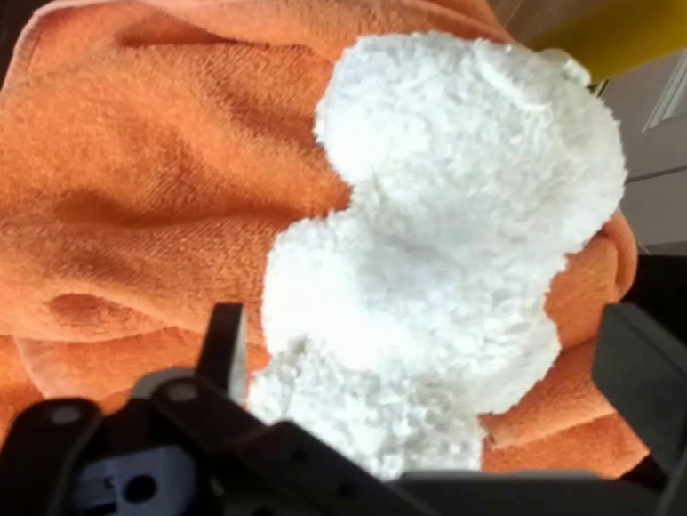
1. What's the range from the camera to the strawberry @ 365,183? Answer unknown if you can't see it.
unknown
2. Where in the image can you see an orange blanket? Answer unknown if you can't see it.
146,154
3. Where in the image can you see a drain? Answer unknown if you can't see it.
unknown
